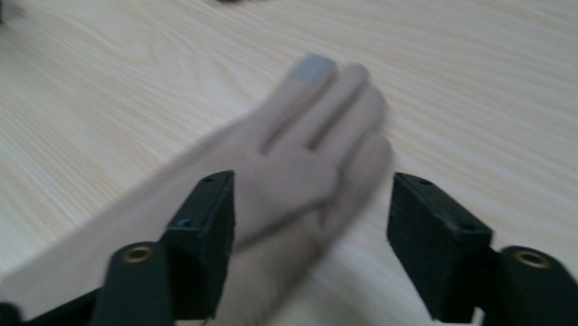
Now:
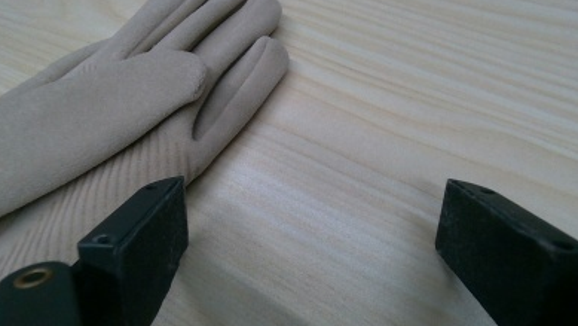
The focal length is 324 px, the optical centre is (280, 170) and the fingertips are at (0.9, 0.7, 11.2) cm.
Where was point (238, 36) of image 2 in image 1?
[353, 131]
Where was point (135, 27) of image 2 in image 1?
[269, 116]
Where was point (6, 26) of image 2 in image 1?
[156, 95]
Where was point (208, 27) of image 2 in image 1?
[328, 121]
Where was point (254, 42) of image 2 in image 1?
[366, 138]
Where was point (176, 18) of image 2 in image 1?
[300, 109]
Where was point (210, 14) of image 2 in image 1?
[330, 111]
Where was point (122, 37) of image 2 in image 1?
[258, 124]
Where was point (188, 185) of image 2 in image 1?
[313, 258]
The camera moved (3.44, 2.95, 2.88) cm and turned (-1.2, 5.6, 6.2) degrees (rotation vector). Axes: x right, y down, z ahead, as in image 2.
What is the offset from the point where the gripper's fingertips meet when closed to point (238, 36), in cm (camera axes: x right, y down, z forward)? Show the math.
Match in image 1: (353, 131)
Lens distortion: small
With the camera's turn undone = (353, 131) rotated by (1.2, -5.6, -6.2) degrees = (316, 119)
Disparity in y = 119 - 36 = 83 px
Pixels from centre = 119 - 170 = -51 px
Depth = (focal length * move down - pixels from centre * move ahead) / disparity = (324 * 2.95 - (-51) * 2.88) / 83 = (955.8 - (-146.88)) / 83 = 1102.68 / 83 = 13.3 cm
Right of the camera = (x - centre x) * depth / focal length = (238 - 280) * 13.3 / 324 = -1.7 cm
Down from the camera = (y - centre y) * depth / focal length = (36 - 170) * 13.3 / 324 = -5.5 cm
Offset = (right, down, depth) - fingertips = (-1.7, -5.5, 13.3) - (0.9, 0.7, 11.2) = (-2.6, -6.2, 2.1) cm
Between the fingers? no
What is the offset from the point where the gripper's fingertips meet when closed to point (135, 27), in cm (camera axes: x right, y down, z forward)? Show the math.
Match in image 1: (269, 116)
Lens distortion: small
With the camera's turn undone = (269, 116) rotated by (1.2, -5.6, -6.2) degrees = (231, 112)
Disparity in x = 231 - 135 = 96 px
Pixels from centre = 231 - 280 = -49 px
Depth = (focal length * move right - pixels from centre * move ahead) / disparity = (324 * 3.44 - (-49) * 2.88) / 96 = (1114.56 - (-141.12)) / 96 = 1255.68 / 96 = 13.1 cm
Right of the camera = (x - centre x) * depth / focal length = (135 - 280) * 13.1 / 324 = -5.9 cm
Down from the camera = (y - centre y) * depth / focal length = (27 - 170) * 13.1 / 324 = -5.8 cm
Offset = (right, down, depth) - fingertips = (-5.9, -5.8, 13.1) - (0.9, 0.7, 11.2) = (-6.8, -6.5, 1.9) cm
Between the fingers? no
